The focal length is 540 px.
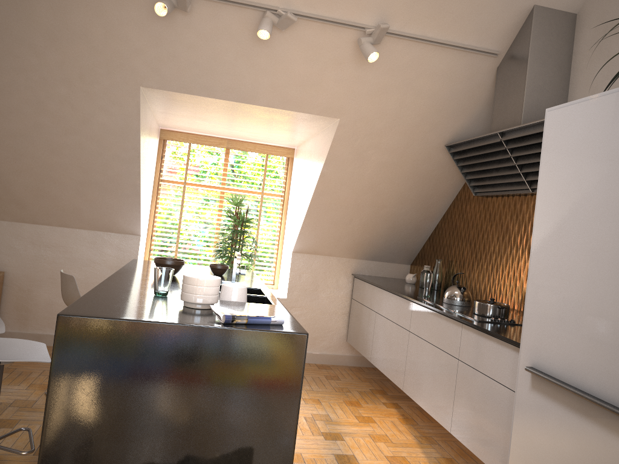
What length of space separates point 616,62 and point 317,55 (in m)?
1.79

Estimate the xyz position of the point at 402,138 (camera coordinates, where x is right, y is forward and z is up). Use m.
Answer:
(0.73, 4.21, 0.56)

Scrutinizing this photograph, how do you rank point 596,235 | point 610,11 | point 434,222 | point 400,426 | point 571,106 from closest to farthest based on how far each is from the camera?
point 596,235 → point 571,106 → point 610,11 → point 400,426 → point 434,222

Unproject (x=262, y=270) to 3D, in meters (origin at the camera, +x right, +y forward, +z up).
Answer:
(-0.52, 5.94, -0.68)

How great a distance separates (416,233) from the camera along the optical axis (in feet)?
16.9

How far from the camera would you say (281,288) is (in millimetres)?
5642

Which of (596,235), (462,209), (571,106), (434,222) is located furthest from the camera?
(434,222)

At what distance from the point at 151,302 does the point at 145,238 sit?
10.4ft

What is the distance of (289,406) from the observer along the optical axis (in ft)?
7.37

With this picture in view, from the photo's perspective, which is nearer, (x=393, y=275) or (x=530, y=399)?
(x=530, y=399)

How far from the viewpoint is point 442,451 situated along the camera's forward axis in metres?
3.52

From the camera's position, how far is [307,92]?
12.6 ft

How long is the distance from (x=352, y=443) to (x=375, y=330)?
1289 millimetres

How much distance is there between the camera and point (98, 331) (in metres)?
2.10

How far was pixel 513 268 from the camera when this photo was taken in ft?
12.4

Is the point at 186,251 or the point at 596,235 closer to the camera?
the point at 596,235

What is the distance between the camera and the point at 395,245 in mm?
5300

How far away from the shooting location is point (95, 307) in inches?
89.9

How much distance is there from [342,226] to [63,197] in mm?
2476

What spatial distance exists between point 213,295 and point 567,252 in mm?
1552

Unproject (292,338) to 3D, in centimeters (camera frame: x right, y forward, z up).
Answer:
(-7, 225, -54)

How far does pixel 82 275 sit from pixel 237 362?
3.26 metres

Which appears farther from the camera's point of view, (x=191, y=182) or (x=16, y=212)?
(x=191, y=182)
